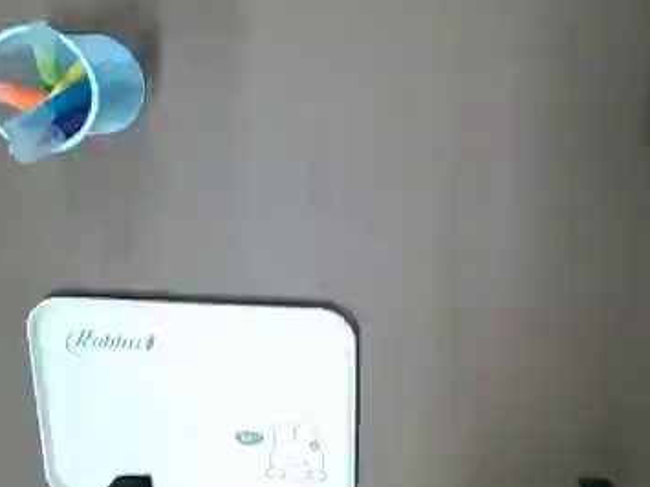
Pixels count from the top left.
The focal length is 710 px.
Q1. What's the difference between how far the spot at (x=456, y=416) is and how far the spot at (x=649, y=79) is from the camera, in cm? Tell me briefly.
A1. The spot at (x=456, y=416) is 10.1 centimeters farther back.

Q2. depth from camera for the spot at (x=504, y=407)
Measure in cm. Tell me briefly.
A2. Around 65.1 centimeters.

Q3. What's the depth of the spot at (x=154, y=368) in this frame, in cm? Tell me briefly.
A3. The depth is 69.0 centimeters.

